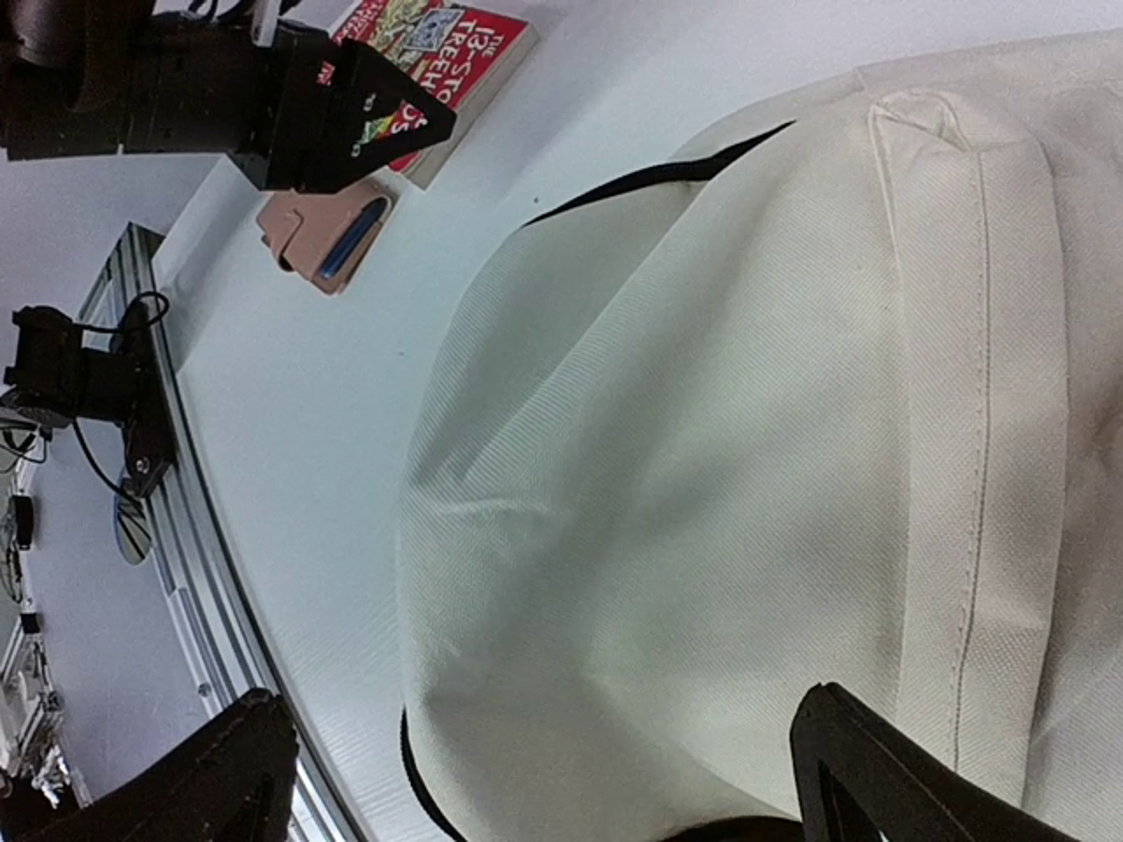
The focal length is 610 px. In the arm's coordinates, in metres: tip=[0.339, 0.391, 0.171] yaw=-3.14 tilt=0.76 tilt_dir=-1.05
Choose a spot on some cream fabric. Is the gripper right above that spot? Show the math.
Cream fabric: at (769, 428)
Where the gripper would land: (674, 643)
Gap right in the picture ≈ 0.030 m
Gap up in the picture ≈ 0.060 m
Picture right, in the arm's axes = (cos(yaw), sin(yaw)) = (cos(-3.14), sin(-3.14)) = (-1.000, -0.002)
Picture up, in the arm's axes = (-sin(yaw), cos(yaw)) = (0.002, -1.000)
Move = gap right · picture right + gap up · picture up = 0.030 · (-1.000, -0.002) + 0.060 · (0.002, -1.000) = (-0.030, -0.060) m
Target = tip + move = (0.339, 0.391) + (-0.030, -0.060) = (0.309, 0.331) m
Distance to move = √((-0.030)² + (-0.060)²) = 0.067 m
Lined up (within 0.02 m)? 0.067 ≥ 0.02, so no
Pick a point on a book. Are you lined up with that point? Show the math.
Book: at (462, 51)
Where the gripper would land: (674, 643)
Gap right in the picture ≈ -0.134 m
Gap up in the picture ≈ 0.335 m
Picture right, in the arm's axes = (cos(yaw), sin(yaw)) = (cos(-3.14), sin(-3.14)) = (-1.000, -0.002)
Picture up, in the arm's axes = (-sin(yaw), cos(yaw)) = (0.002, -1.000)
Move = gap right · picture right + gap up · picture up = -0.134 · (-1.000, -0.002) + 0.335 · (0.002, -1.000) = (0.135, -0.335) m
Target = tip + move = (0.339, 0.391) + (0.135, -0.335) = (0.474, 0.056) m
Distance to move = √(0.135² + (-0.335)²) = 0.361 m
Lined up (within 0.02 m)? 0.361 ≥ 0.02, so no
